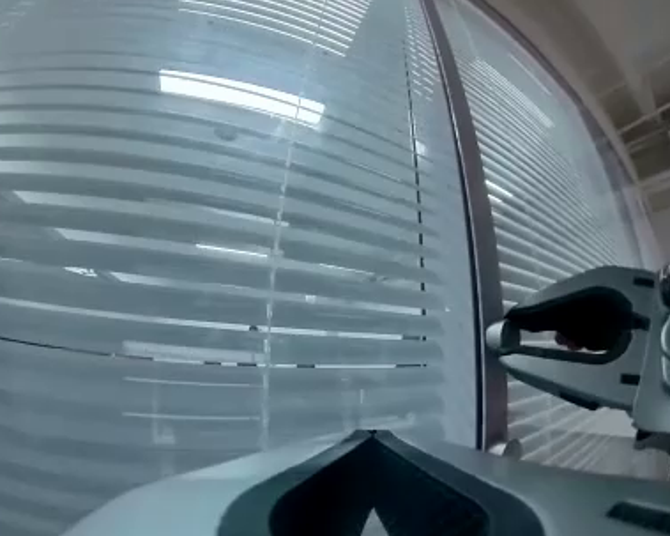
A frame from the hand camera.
Query: Tell me if point (x=478, y=382) is beyond 0.1m from the camera.
(A) Yes
(B) No
Result: A
Query: Tell me if point (x=432, y=161) is beyond 0.2m from the camera.
(A) No
(B) Yes
Result: B
Query: Tell me if point (x=151, y=236) is beyond 0.2m from the camera.
(A) No
(B) Yes
Result: A
Query: Tell me if point (x=357, y=287) is beyond 0.38m from the camera.
(A) Yes
(B) No
Result: B
Query: Tell me if point (x=349, y=329) is beyond 0.11m from the camera.
(A) No
(B) Yes
Result: B
Query: Tell me if point (x=373, y=115) is beyond 0.2m from the camera.
(A) Yes
(B) No
Result: A
